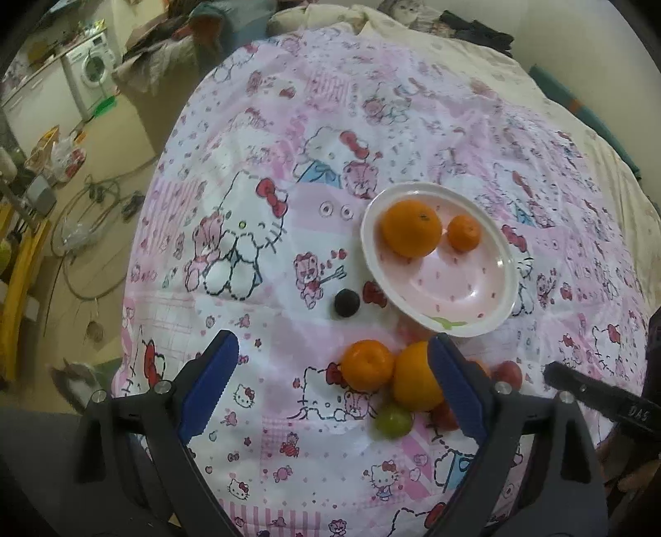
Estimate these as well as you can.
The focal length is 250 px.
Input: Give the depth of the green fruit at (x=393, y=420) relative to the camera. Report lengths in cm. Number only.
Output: 17.3
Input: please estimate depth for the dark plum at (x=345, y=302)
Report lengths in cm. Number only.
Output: 22.1
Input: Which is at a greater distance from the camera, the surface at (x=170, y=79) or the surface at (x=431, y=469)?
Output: surface at (x=170, y=79)
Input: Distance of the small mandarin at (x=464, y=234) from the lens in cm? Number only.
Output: 26.6
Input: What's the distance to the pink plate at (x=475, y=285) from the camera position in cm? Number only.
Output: 26.4
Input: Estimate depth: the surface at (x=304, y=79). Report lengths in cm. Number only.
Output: 37.3
